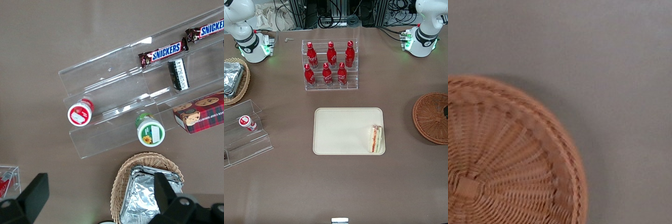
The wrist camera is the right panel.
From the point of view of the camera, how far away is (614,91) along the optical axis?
501 millimetres

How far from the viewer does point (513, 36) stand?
0.482 meters

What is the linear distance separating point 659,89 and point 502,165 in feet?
0.713

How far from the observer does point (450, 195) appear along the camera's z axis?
50.8cm

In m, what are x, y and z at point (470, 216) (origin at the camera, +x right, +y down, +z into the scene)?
(-0.117, 0.137, 0.515)

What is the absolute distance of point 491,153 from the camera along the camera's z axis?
497mm

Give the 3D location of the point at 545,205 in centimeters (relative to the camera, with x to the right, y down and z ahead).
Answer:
(-1.9, 12.1, 51.4)

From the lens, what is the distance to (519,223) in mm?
519

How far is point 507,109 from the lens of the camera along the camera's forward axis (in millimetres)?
474

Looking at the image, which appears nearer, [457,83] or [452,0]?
[457,83]

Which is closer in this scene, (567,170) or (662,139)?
(567,170)

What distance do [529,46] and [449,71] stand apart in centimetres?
10.5

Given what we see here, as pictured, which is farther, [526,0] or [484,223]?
[484,223]

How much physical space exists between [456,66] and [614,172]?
0.797 feet

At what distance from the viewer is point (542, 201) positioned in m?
0.513

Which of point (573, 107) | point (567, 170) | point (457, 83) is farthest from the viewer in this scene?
point (573, 107)

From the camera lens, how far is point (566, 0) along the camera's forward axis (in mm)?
476

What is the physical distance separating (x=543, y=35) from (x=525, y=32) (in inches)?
0.90

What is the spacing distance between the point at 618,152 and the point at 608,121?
0.139 feet

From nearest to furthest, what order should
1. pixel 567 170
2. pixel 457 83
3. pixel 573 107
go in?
pixel 457 83, pixel 567 170, pixel 573 107

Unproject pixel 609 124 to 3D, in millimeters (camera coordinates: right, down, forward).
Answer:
(62, 15, 510)

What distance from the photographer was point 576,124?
1.665 ft

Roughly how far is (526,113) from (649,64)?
16.5 cm
